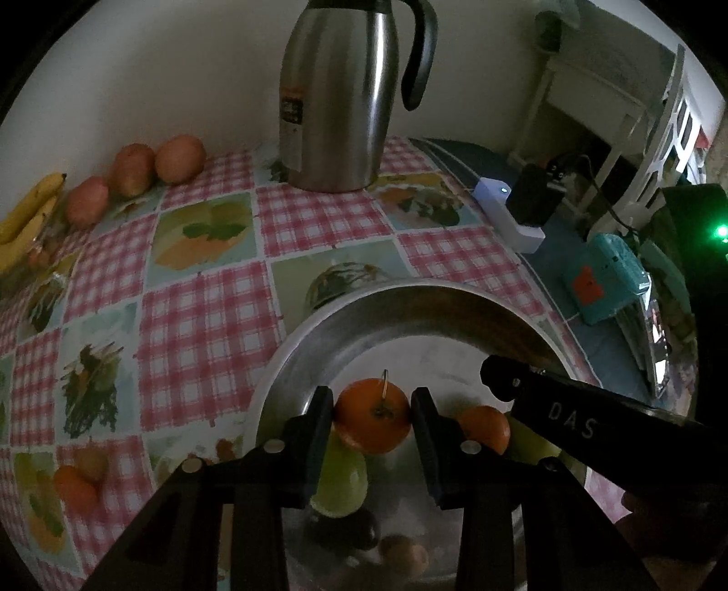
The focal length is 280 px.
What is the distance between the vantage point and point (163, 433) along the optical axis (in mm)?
142

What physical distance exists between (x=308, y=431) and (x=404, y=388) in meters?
0.114

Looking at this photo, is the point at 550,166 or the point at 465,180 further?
the point at 465,180

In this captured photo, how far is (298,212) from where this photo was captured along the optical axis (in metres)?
0.264

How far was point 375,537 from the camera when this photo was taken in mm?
123

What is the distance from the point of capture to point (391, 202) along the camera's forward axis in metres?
0.295

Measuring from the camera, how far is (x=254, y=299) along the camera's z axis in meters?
0.207

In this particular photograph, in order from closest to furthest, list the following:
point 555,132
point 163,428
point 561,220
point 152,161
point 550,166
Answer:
point 163,428 < point 550,166 < point 152,161 < point 561,220 < point 555,132

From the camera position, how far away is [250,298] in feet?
0.680

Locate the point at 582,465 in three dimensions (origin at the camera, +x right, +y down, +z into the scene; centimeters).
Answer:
(15.7, 10.7, 13.9)

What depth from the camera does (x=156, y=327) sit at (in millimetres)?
179

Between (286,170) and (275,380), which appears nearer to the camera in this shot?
(275,380)

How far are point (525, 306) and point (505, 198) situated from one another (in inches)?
5.93

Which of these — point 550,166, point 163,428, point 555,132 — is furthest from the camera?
point 555,132

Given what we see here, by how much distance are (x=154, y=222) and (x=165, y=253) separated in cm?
6.6

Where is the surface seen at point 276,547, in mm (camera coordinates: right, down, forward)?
(-18, 46, 40)

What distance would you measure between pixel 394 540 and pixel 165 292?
0.259 metres

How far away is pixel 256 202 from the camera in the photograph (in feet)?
0.878

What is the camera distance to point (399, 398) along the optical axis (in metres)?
0.116

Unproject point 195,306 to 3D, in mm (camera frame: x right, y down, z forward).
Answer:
(-141, -11, 196)

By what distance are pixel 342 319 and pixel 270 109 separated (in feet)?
1.161

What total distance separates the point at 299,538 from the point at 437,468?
10.6 centimetres

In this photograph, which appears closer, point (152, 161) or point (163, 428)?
point (163, 428)

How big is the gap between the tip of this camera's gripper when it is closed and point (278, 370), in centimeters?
5.4

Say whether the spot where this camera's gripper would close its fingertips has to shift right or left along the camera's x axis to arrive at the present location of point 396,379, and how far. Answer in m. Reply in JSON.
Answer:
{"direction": "right", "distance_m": 0.020}

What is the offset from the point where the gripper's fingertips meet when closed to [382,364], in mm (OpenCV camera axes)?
(10, -4, 63)

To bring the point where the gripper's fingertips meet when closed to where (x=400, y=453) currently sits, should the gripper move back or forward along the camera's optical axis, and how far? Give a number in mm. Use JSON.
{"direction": "forward", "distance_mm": 34}
